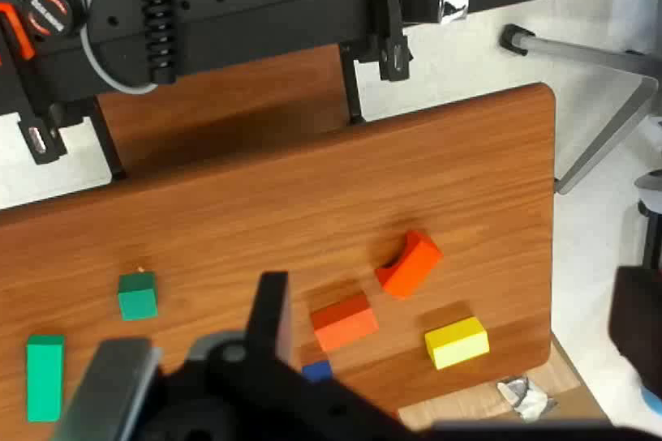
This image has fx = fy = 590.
<question>Estimate the actual length of the orange block located at (343, 322). Use mm.</question>
<answer>61 millimeters</answer>
<question>How much jaw opening does the orange block located at (343, 322) require? Use mm.</question>
<answer>40 millimeters</answer>
<question>Estimate the true distance between the yellow block located at (455, 342) and the orange block located at (343, 322). Use mm.</question>
<answer>134 millimeters</answer>
